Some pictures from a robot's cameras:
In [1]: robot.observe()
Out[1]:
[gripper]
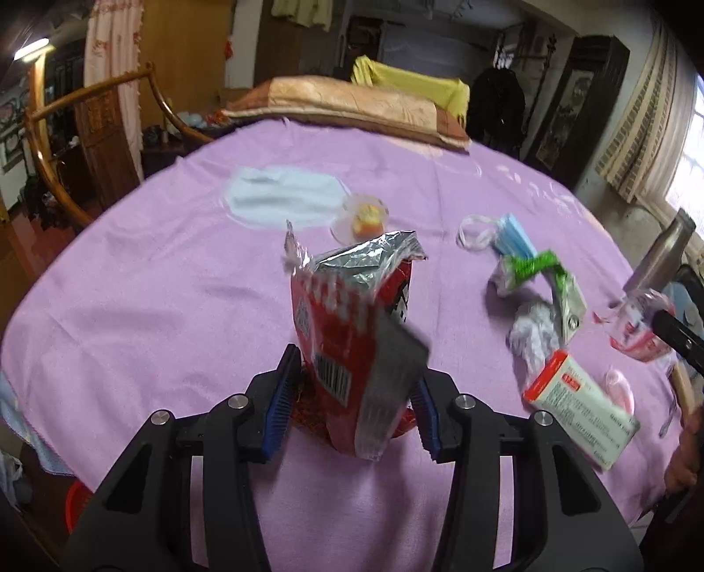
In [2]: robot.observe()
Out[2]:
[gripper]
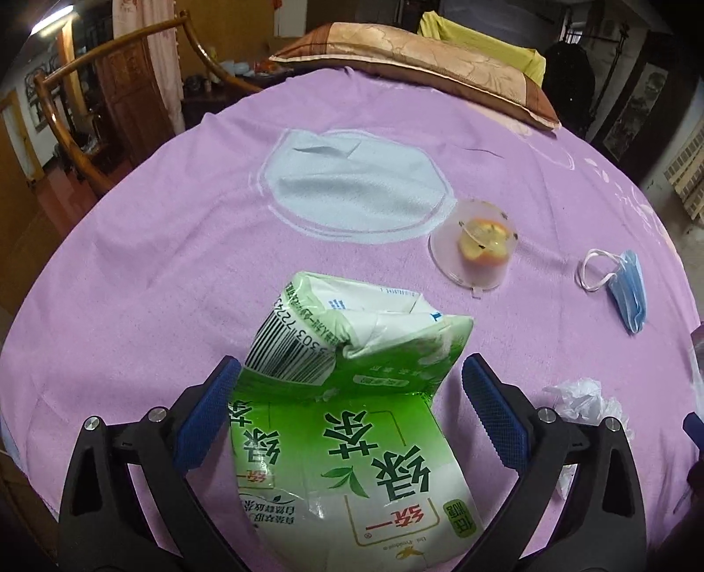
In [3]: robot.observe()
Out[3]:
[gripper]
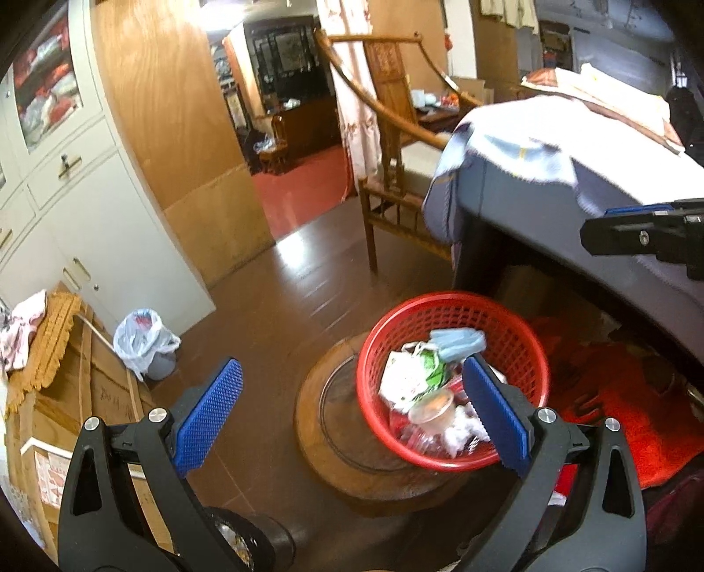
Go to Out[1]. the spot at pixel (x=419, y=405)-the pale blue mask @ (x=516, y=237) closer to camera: The spot at pixel (x=419, y=405)
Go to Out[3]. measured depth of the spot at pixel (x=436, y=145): 58.2cm
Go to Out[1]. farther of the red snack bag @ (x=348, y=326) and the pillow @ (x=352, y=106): The pillow
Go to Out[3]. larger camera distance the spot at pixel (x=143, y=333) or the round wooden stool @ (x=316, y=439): The spot at pixel (x=143, y=333)
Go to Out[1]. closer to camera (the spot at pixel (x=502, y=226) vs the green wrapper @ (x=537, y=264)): The green wrapper @ (x=537, y=264)
